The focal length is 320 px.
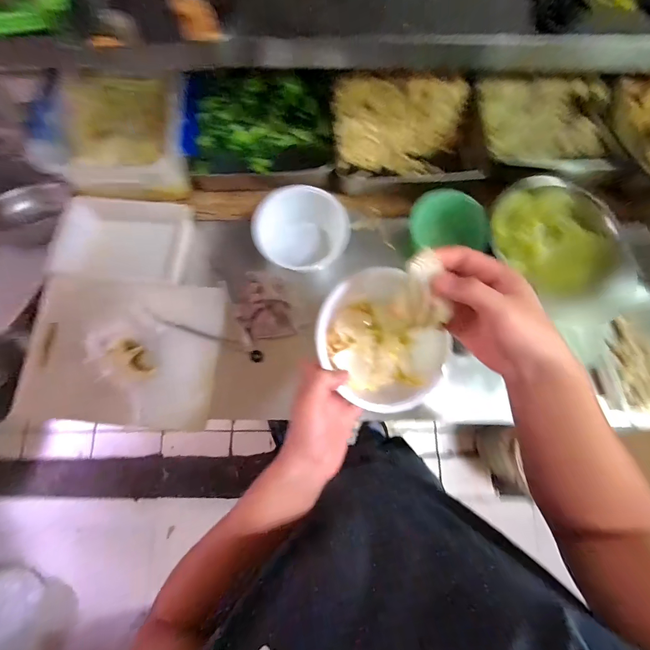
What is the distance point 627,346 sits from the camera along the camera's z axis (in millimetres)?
632

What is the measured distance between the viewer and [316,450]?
333 mm

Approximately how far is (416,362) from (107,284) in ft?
2.214

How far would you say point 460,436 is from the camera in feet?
4.774

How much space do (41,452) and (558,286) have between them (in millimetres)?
2089

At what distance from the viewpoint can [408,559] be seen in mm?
325

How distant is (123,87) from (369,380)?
0.684 metres

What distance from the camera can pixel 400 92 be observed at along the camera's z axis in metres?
0.658

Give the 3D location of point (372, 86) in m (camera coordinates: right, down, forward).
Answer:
(0.098, -0.485, 0.657)

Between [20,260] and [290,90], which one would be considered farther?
[20,260]

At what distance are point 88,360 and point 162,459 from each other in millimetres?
1129

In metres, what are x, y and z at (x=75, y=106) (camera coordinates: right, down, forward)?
(-0.479, -0.418, 0.619)

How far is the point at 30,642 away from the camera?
3.964ft

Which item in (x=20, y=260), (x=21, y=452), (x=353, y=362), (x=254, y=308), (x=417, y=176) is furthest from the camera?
(x=21, y=452)

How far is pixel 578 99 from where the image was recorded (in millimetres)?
664

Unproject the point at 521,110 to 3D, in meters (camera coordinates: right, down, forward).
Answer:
(0.433, -0.472, 0.711)

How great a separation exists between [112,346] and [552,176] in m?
0.868

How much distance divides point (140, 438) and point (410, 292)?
1.539 m

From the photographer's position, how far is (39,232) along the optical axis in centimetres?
98.3

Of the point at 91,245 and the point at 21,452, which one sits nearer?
the point at 91,245

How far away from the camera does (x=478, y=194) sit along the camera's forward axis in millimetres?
649

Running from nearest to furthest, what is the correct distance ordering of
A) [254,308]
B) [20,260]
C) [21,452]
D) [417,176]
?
[254,308] < [417,176] < [20,260] < [21,452]
